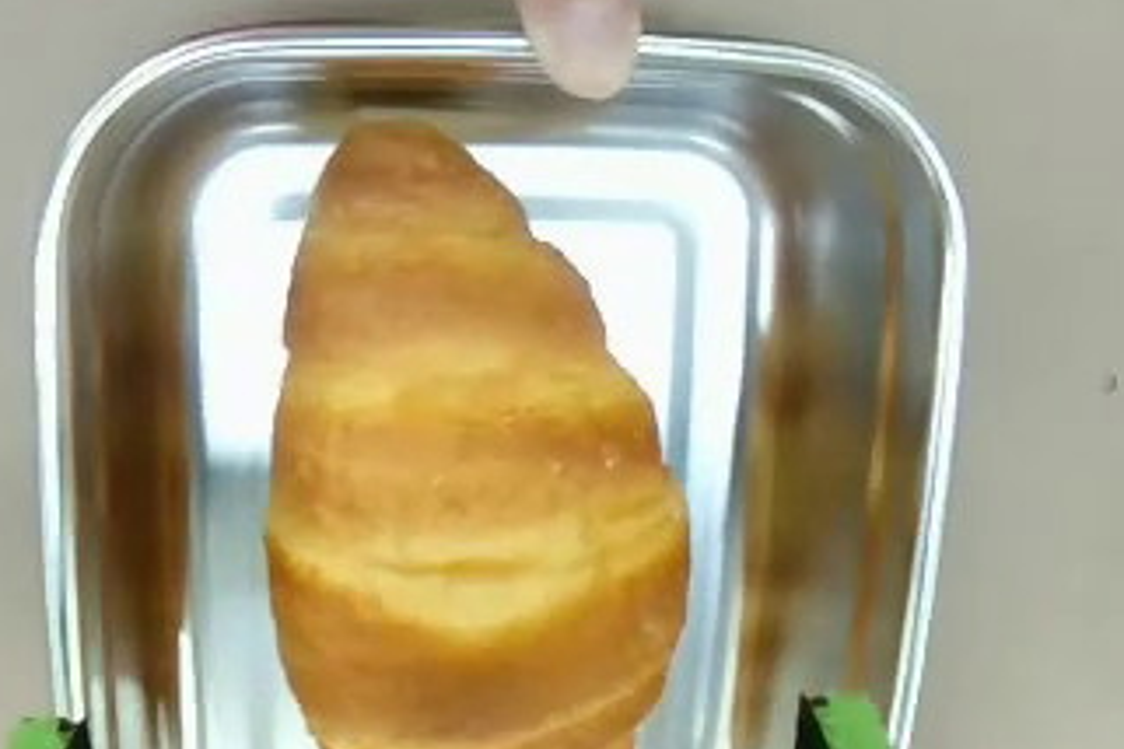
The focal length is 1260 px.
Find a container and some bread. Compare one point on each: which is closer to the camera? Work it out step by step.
Container: at (758, 225), depth ~ 21.2 cm
Bread: at (477, 540), depth ~ 17.8 cm
Comparison: 17.8 < 21.2
Answer: bread
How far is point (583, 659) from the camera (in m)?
0.18
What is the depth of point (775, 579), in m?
0.22
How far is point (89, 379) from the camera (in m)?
0.17
